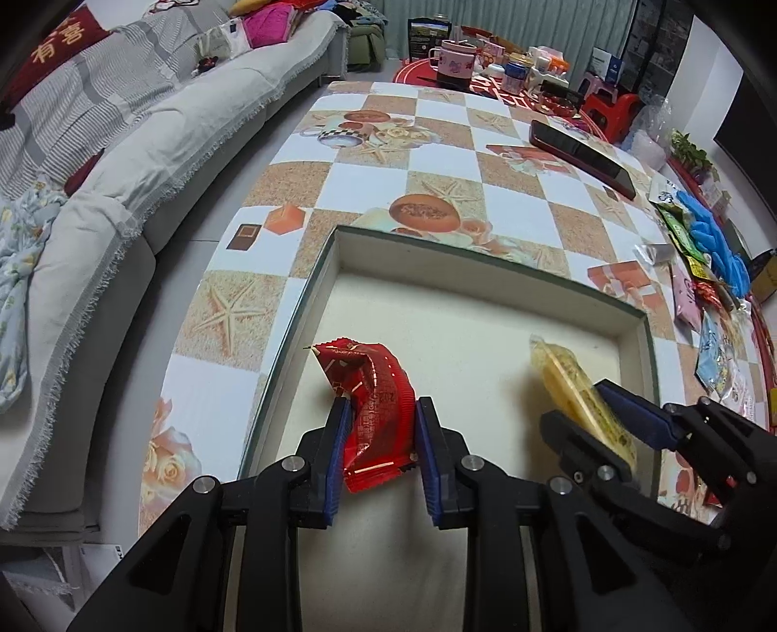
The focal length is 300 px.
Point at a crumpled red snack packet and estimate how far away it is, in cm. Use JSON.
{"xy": [372, 399], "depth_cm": 10.3}
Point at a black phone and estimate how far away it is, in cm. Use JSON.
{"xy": [583, 156], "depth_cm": 26.2}
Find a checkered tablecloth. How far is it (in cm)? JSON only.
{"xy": [437, 146], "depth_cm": 24.7}
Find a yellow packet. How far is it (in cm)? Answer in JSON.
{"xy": [578, 394], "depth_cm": 10.8}
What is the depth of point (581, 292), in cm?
14.5
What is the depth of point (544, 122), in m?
0.30
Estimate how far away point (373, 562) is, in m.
0.11
